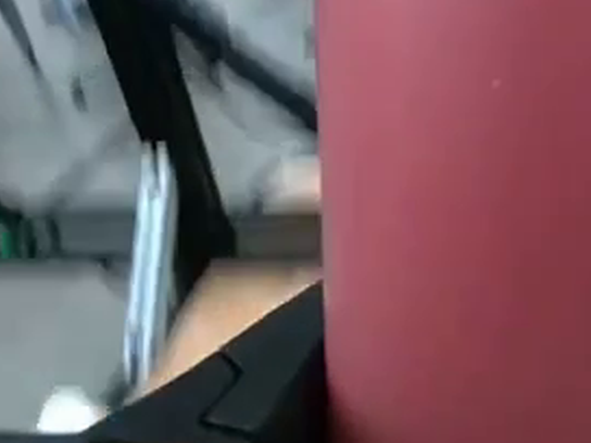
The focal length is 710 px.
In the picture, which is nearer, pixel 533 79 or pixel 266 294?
pixel 533 79

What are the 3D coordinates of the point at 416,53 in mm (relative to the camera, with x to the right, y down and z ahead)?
(10, -14, 59)

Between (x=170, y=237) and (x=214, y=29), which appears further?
(x=170, y=237)

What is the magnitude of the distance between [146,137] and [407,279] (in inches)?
19.20

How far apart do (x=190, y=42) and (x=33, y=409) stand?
4.702 feet

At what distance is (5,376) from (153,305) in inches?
57.47

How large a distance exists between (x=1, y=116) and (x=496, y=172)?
351.3 centimetres

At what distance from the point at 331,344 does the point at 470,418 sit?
1.9 cm

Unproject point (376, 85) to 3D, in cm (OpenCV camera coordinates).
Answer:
(0.7, -1.2, 6.2)

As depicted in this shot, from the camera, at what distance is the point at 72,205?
2.291 ft

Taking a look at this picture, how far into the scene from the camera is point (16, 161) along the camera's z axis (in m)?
2.89

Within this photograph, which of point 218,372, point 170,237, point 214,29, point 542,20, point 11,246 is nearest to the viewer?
point 542,20

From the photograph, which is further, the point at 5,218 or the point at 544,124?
the point at 5,218

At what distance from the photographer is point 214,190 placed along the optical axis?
0.57 meters

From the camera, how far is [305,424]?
74 mm

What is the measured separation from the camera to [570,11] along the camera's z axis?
5.1 centimetres

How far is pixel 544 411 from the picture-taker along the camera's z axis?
0.204 ft

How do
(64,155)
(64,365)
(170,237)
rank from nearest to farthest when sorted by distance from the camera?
1. (170,237)
2. (64,365)
3. (64,155)

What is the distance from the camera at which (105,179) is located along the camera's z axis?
8.525 feet

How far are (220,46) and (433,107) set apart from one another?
0.44 metres

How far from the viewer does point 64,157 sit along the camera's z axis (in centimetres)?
281.2

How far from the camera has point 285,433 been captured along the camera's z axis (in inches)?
2.70

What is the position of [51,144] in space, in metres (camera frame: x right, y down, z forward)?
(-0.926, -0.308, 2.954)
